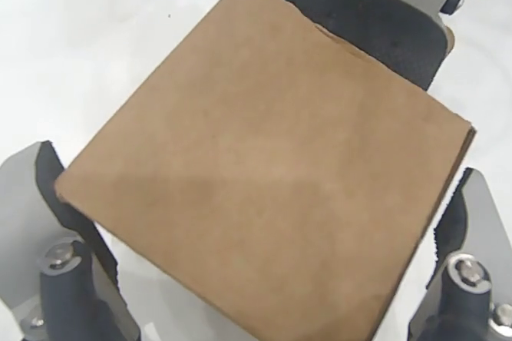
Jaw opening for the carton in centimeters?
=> roughly 8.3 cm
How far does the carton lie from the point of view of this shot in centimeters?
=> roughly 8.8 cm
